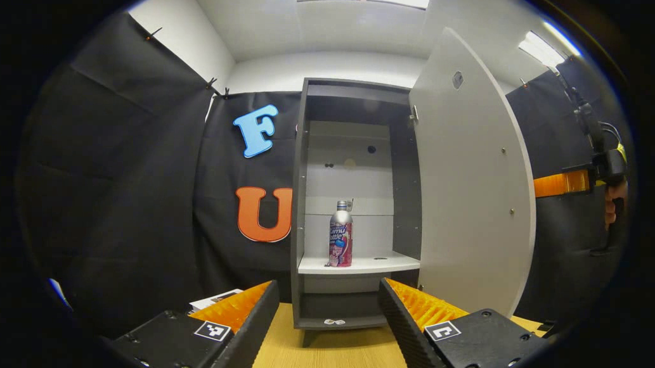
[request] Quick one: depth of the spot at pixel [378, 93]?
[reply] approximately 57.9cm
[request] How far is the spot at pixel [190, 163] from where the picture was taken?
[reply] approximately 85.3cm
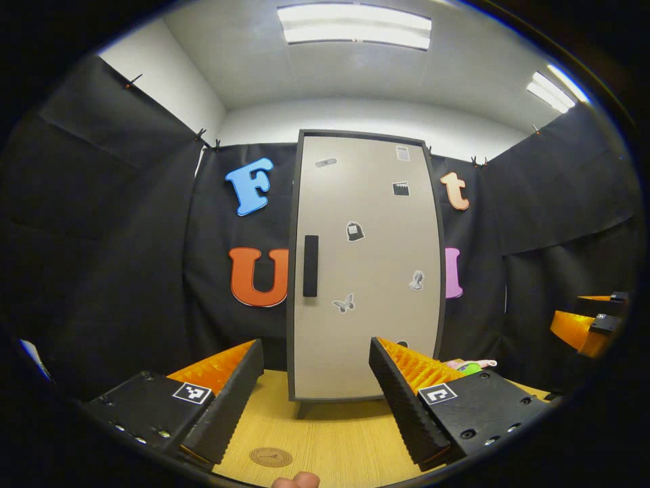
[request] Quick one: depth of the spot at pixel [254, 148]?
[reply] approximately 109.6cm
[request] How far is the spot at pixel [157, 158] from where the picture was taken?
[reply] approximately 69.9cm
